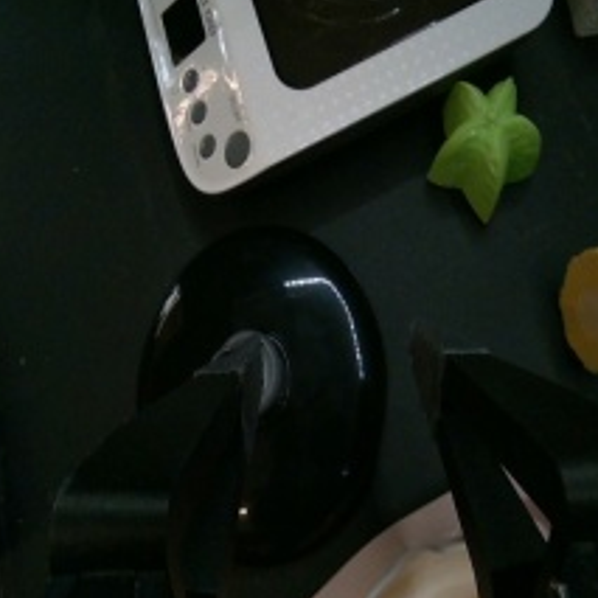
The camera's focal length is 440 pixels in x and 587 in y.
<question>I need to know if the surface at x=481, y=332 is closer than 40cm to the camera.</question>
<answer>yes</answer>
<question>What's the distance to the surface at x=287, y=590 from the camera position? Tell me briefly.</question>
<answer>Close to 17.8cm.</answer>
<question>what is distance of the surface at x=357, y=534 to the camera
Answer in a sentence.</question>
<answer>That's 17.7cm.</answer>
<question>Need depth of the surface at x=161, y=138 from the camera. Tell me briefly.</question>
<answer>Roughly 22.1cm.</answer>
